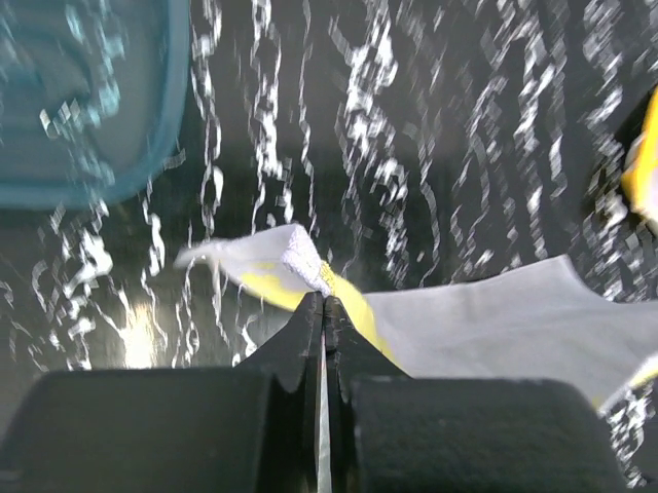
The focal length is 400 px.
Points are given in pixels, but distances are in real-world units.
The Euclidean distance from the spot at (58, 269) to the spot at (628, 153) measures sixty-eight centimetres.
The Euclidean distance from the spot at (624, 404) to the spot at (491, 171) measures thirty-four centimetres.
The Euclidean distance from the spot at (85, 219) to the spot at (614, 177) measures sixty-two centimetres.
The estimated depth of the spot at (614, 177) from the camera is fifty-two centimetres.
The distance between the camera and the spot at (491, 171) comes out to forty-seven centimetres.
The depth at the spot at (85, 219) is thirty-six centimetres.
